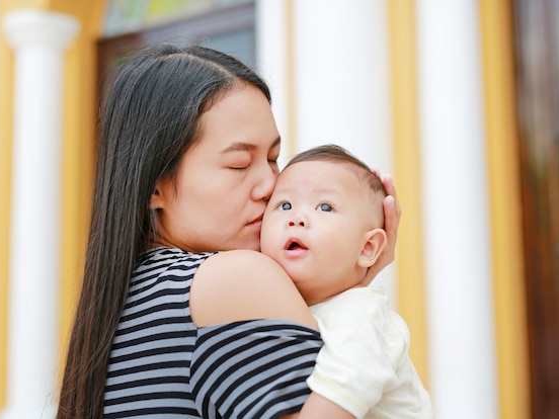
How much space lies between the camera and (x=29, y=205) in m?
4.40

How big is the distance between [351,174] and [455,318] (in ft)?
6.08

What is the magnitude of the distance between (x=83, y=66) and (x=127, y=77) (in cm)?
362

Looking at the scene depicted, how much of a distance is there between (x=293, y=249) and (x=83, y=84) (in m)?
3.81

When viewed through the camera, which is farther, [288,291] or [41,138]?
[41,138]

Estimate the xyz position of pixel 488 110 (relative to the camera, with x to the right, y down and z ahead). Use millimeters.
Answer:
(869, -410, 3343)

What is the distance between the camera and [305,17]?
3229mm

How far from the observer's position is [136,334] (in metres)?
1.19

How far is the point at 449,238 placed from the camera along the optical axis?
10.2 ft

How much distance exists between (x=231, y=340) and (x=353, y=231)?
12.2 inches

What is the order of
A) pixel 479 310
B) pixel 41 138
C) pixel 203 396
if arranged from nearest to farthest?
pixel 203 396
pixel 479 310
pixel 41 138

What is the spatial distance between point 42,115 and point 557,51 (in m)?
2.73

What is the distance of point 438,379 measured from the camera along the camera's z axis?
3.03 metres

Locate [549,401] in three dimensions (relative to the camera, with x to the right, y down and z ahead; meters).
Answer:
(1.09, 0.78, 3.25)

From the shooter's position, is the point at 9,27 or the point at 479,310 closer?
the point at 479,310

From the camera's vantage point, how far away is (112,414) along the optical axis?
47.7 inches

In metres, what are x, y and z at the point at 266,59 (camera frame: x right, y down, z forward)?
(-0.06, -0.67, 3.61)

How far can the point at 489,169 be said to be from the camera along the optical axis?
3331mm

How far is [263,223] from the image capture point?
1.32 metres

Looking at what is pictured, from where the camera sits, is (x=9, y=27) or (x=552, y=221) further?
(x=9, y=27)

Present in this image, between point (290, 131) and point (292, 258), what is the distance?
229cm

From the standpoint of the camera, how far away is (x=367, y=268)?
1.36 meters

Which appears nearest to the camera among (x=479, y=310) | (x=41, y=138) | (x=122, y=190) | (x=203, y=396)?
(x=203, y=396)
